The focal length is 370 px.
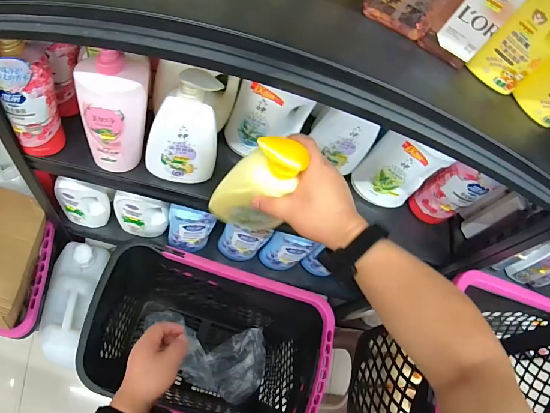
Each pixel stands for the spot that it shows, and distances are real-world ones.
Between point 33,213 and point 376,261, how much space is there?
2.458ft

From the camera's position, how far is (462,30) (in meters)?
0.353

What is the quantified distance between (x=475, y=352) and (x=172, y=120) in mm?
453

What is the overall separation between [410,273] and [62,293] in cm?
85.4

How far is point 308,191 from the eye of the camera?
1.329 ft

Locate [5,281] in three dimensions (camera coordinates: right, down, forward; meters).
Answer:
(-0.578, 0.142, 0.626)

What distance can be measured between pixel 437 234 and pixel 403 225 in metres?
0.081

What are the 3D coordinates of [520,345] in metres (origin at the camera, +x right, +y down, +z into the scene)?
(0.709, 0.371, 0.828)

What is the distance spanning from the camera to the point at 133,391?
0.378 meters

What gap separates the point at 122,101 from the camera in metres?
0.438

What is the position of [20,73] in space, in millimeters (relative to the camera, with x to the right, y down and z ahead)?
(-325, -186, 376)

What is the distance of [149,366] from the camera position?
0.407m

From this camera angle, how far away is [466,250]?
29.16 inches

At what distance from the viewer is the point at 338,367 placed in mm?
1425

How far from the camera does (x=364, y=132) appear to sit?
582 millimetres

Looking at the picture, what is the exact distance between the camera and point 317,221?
0.408 m
